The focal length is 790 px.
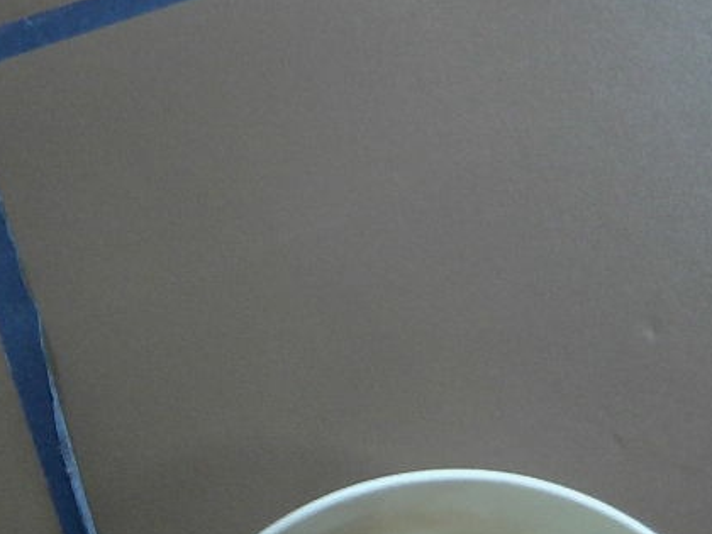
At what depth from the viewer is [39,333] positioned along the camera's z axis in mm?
185

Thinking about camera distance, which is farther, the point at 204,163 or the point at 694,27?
the point at 694,27

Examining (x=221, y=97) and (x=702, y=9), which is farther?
(x=702, y=9)

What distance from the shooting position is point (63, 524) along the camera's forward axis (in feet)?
0.574

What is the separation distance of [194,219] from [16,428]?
6.3cm

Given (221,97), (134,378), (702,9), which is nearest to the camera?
(134,378)

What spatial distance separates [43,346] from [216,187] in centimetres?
5.6

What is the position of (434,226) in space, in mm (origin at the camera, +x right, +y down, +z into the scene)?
(20, -10, 202)

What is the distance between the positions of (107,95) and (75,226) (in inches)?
1.43

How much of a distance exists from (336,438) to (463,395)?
3.2cm

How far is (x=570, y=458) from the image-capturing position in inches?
7.45

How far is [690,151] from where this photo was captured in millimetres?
214

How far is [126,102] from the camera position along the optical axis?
0.203 m

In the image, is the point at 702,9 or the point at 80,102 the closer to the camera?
the point at 80,102

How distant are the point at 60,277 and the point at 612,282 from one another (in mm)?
137

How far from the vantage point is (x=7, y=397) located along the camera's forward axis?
18.1 cm

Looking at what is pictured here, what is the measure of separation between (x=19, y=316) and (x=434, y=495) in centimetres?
10.4

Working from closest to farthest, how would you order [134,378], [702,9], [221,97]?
[134,378], [221,97], [702,9]

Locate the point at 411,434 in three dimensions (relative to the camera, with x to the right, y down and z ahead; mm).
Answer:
(13, 40, 187)

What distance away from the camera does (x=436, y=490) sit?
16.3 centimetres

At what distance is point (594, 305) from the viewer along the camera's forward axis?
200 mm

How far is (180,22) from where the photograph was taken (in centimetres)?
21.1

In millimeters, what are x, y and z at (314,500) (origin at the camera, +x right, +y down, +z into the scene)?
(-10, 53, 181)
